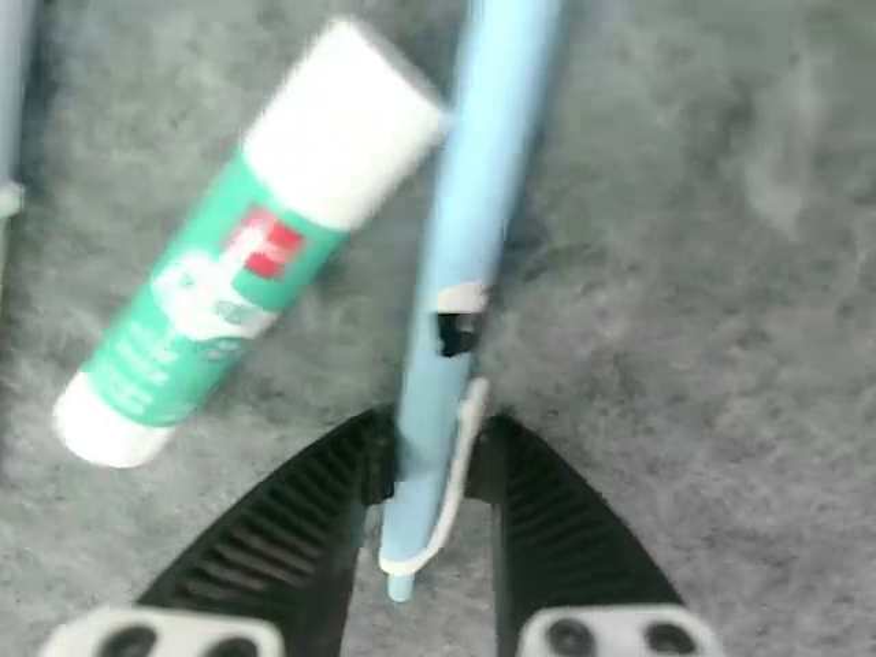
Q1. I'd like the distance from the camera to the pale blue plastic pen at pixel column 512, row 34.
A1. 8 centimetres

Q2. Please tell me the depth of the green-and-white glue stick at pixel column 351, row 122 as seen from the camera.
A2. 8 centimetres

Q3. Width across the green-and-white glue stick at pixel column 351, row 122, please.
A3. 2 centimetres

